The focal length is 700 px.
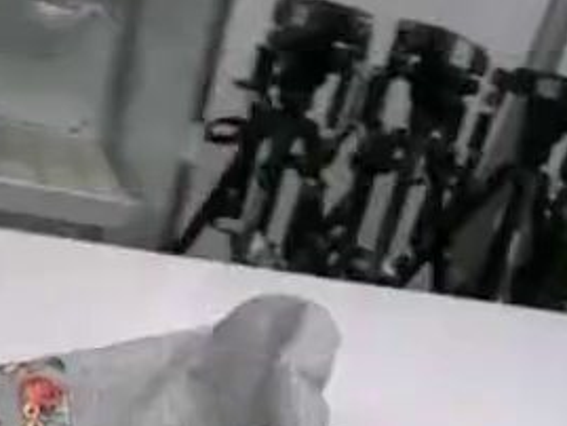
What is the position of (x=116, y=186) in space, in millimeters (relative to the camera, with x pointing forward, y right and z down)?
(1010, -243, -37)

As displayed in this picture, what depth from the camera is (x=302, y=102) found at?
1.12 m

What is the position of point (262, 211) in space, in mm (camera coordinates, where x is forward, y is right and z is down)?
(1089, -34, 0)

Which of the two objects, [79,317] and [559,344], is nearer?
[79,317]

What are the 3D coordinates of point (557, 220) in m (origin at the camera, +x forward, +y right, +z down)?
(1.423, 0.546, 0.018)

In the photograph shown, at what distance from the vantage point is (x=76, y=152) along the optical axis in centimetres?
111.0

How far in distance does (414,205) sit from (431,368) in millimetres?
929

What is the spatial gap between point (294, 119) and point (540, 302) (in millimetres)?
630

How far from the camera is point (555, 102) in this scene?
1338 mm

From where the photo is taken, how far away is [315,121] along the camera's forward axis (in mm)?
1105

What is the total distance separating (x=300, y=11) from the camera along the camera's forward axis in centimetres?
111.5

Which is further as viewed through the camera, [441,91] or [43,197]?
[441,91]

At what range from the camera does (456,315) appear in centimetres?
65.7

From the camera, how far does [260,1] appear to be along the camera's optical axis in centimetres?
149.5

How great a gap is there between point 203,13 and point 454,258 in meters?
0.89

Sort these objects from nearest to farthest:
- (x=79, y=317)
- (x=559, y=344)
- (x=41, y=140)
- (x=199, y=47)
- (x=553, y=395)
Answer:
(x=79, y=317)
(x=553, y=395)
(x=559, y=344)
(x=199, y=47)
(x=41, y=140)

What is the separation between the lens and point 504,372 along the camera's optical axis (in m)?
0.54

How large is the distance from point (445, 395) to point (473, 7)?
1456 mm

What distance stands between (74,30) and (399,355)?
905mm

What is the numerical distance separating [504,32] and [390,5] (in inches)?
13.68

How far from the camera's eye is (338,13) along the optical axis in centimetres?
102.8

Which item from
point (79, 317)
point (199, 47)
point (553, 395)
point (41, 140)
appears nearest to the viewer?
point (79, 317)

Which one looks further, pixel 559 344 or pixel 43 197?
pixel 43 197
